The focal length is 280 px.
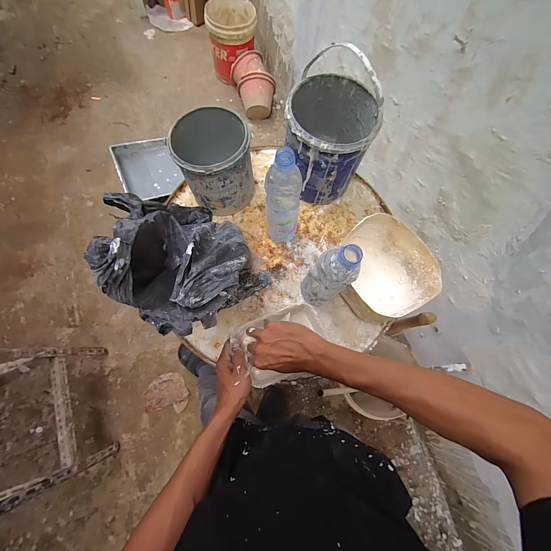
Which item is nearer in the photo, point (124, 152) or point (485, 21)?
point (485, 21)

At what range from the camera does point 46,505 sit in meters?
1.177

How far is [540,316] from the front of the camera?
0.691 metres

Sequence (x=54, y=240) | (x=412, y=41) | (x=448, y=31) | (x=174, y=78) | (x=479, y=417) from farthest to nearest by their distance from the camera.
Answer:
1. (x=174, y=78)
2. (x=54, y=240)
3. (x=412, y=41)
4. (x=448, y=31)
5. (x=479, y=417)

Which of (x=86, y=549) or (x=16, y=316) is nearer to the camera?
(x=86, y=549)

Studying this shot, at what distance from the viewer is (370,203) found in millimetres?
713

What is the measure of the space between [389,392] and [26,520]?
5.465 feet

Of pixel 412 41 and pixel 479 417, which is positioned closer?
pixel 479 417

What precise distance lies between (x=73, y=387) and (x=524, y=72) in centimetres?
194.5

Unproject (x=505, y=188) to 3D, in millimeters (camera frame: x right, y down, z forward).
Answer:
(567, -213, 687)

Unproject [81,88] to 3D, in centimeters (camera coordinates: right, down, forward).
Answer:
(-142.8, -138.2, 206.2)

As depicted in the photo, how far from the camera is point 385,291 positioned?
64.8cm

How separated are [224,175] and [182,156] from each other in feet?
0.402

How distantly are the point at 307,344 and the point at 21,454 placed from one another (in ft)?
5.332

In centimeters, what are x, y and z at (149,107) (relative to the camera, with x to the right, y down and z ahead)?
(-91.6, -122.7, 203.8)

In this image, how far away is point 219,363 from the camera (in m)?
0.508

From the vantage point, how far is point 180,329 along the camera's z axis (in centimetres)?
36.2

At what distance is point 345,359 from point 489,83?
759 mm

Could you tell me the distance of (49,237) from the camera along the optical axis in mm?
1629

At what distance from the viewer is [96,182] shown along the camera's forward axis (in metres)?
1.762

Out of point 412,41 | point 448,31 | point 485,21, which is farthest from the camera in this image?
point 412,41

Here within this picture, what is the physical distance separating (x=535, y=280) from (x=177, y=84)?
247.6 cm

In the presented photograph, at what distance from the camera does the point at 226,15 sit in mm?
1969
